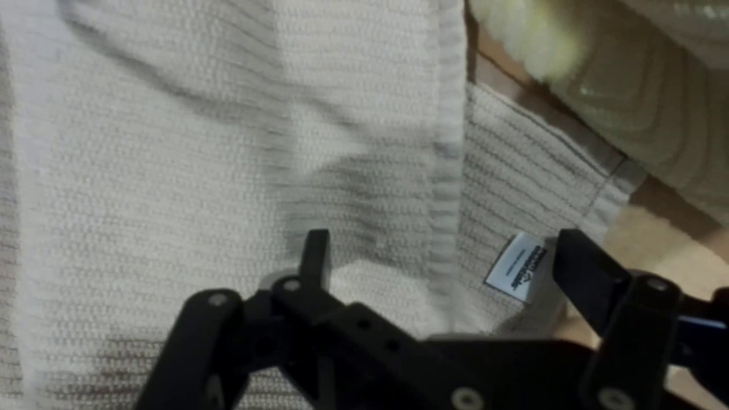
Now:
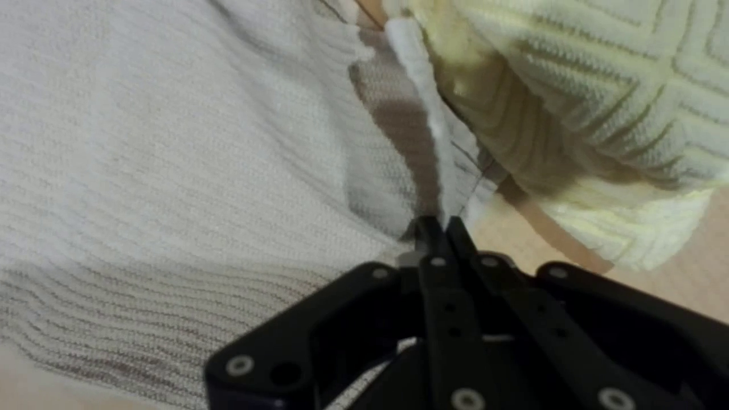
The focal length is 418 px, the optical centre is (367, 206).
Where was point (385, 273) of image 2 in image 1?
on the gripper
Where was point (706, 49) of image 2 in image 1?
out of view
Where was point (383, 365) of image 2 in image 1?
on the gripper
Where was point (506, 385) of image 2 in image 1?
on the gripper
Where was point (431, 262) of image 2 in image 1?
on the gripper
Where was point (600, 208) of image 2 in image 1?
out of view
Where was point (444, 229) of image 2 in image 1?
on the gripper
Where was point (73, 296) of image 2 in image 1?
hidden
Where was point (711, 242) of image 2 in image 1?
out of view
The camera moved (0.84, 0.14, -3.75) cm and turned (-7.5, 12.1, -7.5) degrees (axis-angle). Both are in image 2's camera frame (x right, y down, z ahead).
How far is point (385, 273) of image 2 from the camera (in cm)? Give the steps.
Same point in image 1: it moves with the camera, so can't triangulate
Depth by eye ≈ 11.8 cm
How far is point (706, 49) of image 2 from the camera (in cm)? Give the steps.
Same point in image 1: out of view, so can't triangulate
Depth by eye ≈ 14.5 cm
